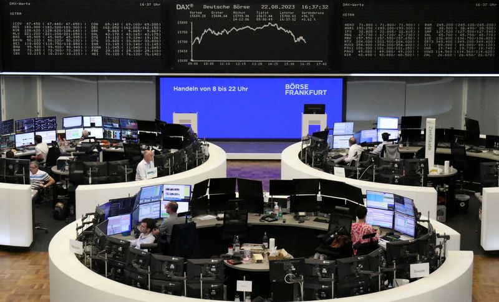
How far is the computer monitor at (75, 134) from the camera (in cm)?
1532.8
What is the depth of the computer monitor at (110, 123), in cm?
1539.8
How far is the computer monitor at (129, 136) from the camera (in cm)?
1525.0
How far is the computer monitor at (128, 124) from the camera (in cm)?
1521.9
